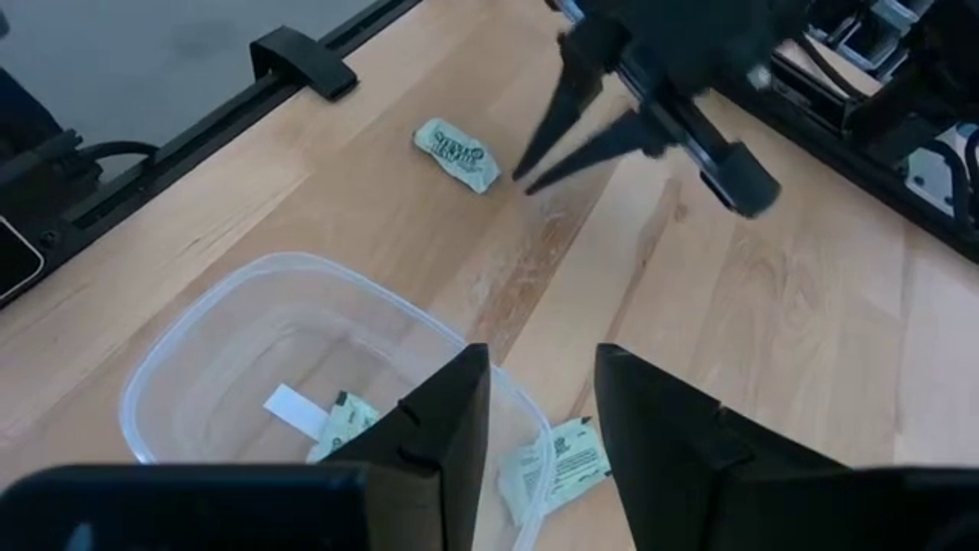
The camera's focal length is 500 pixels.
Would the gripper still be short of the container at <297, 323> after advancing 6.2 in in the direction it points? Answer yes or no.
no
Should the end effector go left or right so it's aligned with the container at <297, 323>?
left
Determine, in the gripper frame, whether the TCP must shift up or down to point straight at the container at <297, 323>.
down
